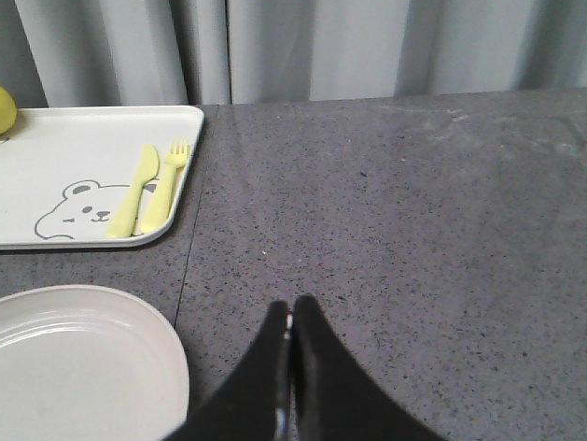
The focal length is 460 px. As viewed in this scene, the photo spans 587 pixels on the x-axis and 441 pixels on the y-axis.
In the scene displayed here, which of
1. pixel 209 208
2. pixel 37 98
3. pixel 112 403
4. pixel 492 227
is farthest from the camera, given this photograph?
pixel 37 98

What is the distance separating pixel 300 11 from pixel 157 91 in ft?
0.72

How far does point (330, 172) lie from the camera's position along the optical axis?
494mm

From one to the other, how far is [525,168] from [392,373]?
302 millimetres

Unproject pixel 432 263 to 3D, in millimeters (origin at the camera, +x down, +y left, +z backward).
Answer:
(36, -114, -381)

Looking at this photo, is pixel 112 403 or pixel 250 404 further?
pixel 112 403

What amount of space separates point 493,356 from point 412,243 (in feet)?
0.39

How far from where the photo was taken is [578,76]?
657 millimetres

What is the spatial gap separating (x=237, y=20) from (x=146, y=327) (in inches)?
16.28

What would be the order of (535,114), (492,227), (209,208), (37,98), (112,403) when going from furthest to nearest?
(37,98) > (535,114) > (209,208) > (492,227) > (112,403)

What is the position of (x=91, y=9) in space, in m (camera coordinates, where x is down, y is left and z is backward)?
(-0.271, 0.260, -0.588)

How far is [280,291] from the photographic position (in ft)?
1.19

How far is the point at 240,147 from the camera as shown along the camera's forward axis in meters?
0.54

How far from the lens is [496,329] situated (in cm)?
33.0

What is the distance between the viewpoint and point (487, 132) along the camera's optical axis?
0.56m

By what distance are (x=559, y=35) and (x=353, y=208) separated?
44.3 centimetres

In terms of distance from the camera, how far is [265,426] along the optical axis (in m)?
0.07

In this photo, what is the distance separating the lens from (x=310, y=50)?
624mm

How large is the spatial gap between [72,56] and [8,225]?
0.29 metres

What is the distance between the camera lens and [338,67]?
635mm

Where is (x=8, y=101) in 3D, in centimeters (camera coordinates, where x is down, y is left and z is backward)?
(-14.3, 34.2, -55.0)

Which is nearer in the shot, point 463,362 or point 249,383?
point 249,383

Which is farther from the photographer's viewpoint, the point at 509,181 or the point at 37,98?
the point at 37,98
